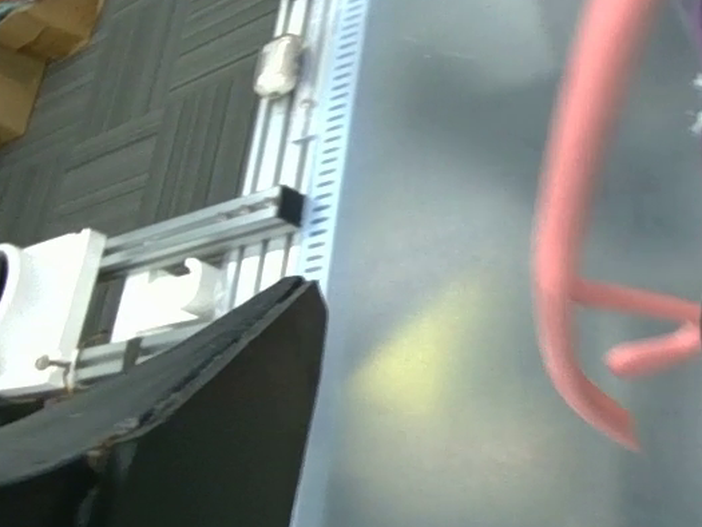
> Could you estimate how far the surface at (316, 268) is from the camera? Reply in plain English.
Estimated at 70.8 cm.
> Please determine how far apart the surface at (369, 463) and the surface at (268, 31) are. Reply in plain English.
That's roughly 214.0 cm.
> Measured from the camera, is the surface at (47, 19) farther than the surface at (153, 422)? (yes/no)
yes
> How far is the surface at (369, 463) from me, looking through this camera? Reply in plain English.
I'd say 59.9 cm.
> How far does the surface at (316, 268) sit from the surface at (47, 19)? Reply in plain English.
About 302.5 cm apart.
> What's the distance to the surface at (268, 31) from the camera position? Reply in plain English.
The camera is 256.3 cm from the surface at (268, 31).
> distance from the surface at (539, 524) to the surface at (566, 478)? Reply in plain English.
About 3.1 cm, straight-line.
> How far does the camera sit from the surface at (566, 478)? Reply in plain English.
About 48.9 cm from the camera.
